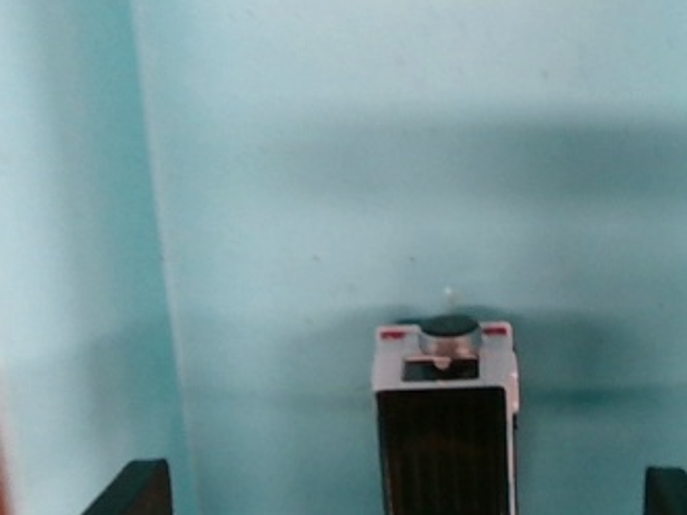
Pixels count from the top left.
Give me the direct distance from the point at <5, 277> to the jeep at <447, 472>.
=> Approx. 5.7 inches
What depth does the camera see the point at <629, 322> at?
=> Approx. 11.8 inches
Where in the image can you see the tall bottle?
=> I can't see the tall bottle here.
